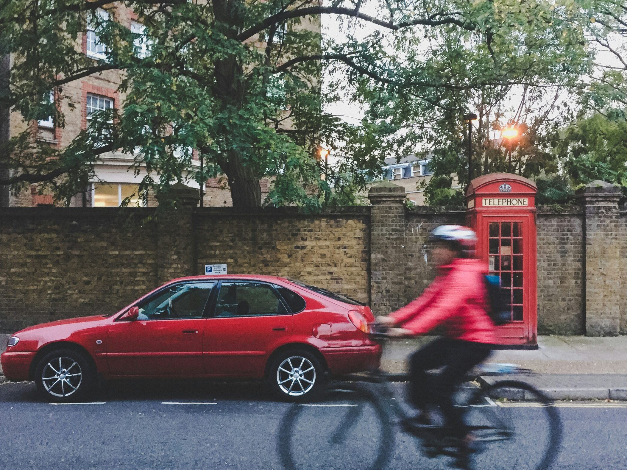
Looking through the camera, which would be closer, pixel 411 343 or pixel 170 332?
pixel 170 332

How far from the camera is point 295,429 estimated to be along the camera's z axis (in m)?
4.23

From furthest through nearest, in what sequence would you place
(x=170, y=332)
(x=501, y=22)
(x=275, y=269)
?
(x=275, y=269) → (x=501, y=22) → (x=170, y=332)

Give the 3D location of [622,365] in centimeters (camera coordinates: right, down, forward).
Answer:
(481, 203, 848)

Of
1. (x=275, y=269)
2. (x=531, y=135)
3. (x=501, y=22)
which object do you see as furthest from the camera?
(x=531, y=135)

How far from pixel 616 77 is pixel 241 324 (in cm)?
1479

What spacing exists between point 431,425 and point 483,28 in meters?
7.62

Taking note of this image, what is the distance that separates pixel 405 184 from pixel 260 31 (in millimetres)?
43757

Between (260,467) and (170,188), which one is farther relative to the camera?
(170,188)

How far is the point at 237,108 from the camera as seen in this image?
9.79m

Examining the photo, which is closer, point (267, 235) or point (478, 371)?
point (478, 371)

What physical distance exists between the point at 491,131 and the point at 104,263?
13475 mm

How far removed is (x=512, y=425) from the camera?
419cm

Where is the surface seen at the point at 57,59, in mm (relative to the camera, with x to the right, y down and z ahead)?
(-4885, -3361, 10957)

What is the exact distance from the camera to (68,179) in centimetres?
1161

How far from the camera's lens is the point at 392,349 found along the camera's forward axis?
997 cm

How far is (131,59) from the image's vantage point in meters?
9.07

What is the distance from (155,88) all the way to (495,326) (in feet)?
21.2

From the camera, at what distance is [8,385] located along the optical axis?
8.25 meters

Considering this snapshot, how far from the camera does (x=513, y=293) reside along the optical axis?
9934mm

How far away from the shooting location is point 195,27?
31.2 ft

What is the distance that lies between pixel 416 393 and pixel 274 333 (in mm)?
2818

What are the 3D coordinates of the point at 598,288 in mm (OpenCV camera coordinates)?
(5736, 1079, 10999)
